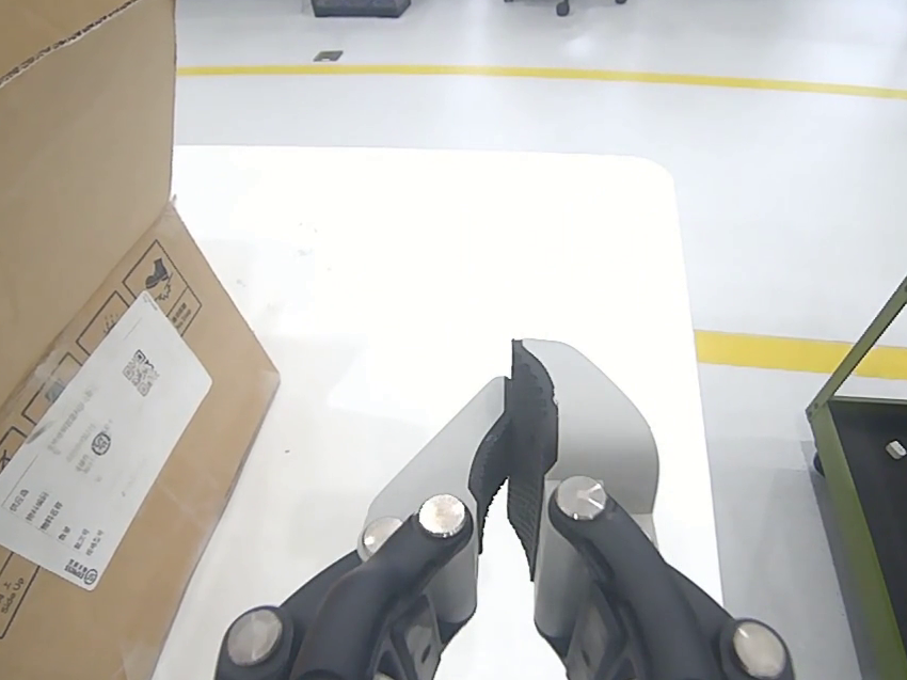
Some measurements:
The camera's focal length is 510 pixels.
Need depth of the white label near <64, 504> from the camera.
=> 223 millimetres.
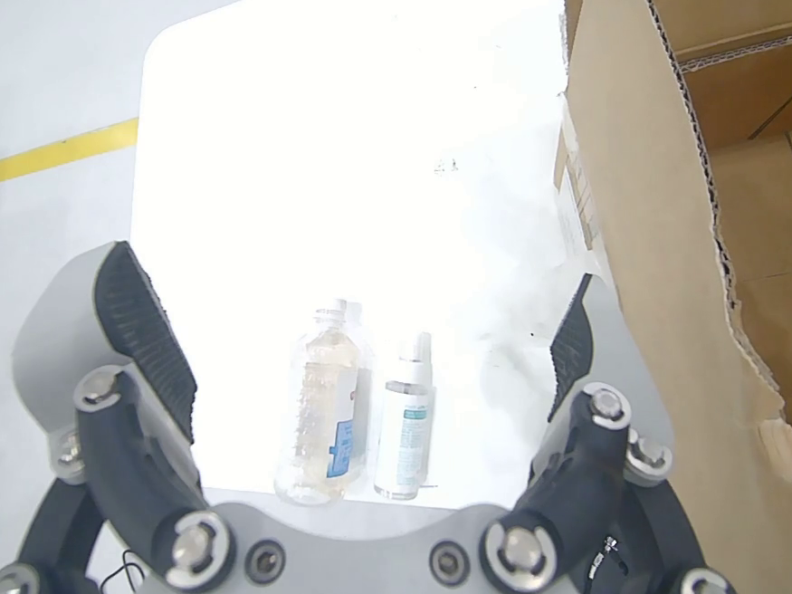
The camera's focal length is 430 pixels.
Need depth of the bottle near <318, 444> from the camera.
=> 380 millimetres.
